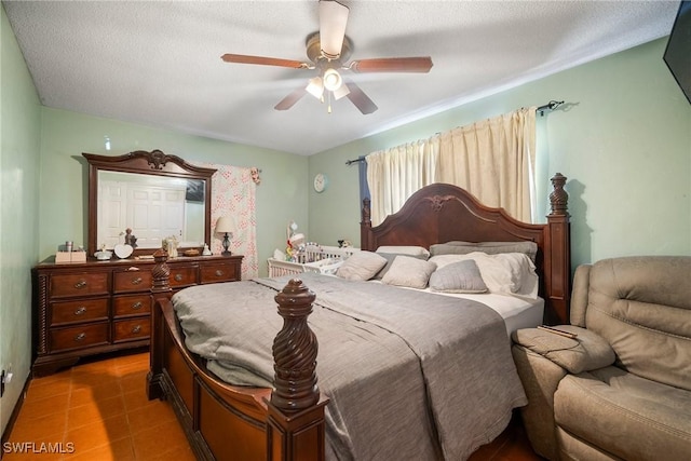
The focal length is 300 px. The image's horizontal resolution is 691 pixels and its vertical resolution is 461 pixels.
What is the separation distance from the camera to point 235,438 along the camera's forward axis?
112 cm

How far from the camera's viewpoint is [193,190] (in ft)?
12.3

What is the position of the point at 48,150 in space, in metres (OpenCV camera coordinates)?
(-2.97, -0.80, 2.96)

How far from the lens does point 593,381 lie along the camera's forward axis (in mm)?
1438

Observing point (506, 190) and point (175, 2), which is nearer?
point (175, 2)

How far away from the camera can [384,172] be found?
140 inches

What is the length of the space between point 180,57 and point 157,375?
229 centimetres

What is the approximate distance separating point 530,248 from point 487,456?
1420mm

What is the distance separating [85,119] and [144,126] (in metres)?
0.52

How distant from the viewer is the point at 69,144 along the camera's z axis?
3.08 metres

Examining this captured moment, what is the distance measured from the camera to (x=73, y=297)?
2.70 m

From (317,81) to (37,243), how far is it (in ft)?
10.2

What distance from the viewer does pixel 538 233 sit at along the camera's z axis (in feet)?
7.56

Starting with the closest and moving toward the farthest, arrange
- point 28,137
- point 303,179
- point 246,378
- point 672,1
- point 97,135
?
point 246,378, point 672,1, point 28,137, point 97,135, point 303,179

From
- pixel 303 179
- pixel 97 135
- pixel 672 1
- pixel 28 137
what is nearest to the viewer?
pixel 672 1

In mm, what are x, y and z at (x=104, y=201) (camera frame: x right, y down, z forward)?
(-2615, -316, 3211)

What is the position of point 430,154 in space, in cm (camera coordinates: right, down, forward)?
(89, -80, 312)

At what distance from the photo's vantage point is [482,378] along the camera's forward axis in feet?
4.60

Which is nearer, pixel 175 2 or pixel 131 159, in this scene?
pixel 175 2

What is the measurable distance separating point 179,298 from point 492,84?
9.86ft

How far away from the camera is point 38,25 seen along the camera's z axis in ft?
5.94

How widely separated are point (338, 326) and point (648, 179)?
2.25 metres

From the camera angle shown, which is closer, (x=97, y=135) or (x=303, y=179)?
(x=97, y=135)
